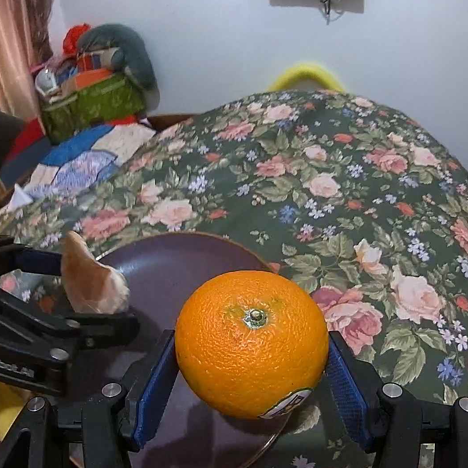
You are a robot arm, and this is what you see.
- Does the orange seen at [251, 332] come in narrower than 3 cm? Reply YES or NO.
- NO
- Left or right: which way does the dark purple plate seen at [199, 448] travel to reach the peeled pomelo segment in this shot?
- left
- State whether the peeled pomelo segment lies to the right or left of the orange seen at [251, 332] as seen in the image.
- left
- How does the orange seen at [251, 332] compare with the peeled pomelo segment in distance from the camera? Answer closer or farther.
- closer
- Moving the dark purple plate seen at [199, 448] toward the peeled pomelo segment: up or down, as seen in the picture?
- up
